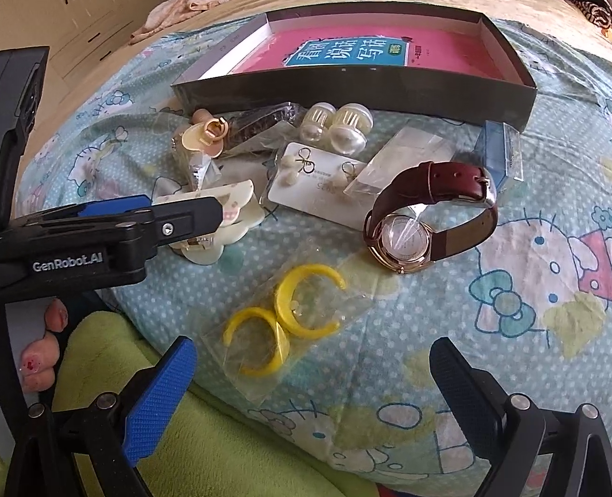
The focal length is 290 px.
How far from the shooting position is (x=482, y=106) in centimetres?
15.6

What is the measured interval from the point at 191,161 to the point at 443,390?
0.21m

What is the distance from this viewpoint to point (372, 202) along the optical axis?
0.16 m

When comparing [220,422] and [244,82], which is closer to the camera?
[220,422]

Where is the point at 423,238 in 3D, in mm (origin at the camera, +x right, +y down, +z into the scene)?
(63, -6, 145)

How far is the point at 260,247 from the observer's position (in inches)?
6.62

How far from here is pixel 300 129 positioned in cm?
17.7

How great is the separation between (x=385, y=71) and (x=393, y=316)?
15.4cm

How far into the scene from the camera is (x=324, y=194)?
165 mm

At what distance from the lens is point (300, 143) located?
173 millimetres

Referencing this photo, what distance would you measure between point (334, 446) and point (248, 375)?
2.61 inches

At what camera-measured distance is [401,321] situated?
0.436 feet

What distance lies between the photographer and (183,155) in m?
0.20

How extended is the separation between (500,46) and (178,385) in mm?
363

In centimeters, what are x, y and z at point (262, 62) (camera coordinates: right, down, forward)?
(-5.0, -21.2, 27.8)

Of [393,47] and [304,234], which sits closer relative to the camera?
[304,234]
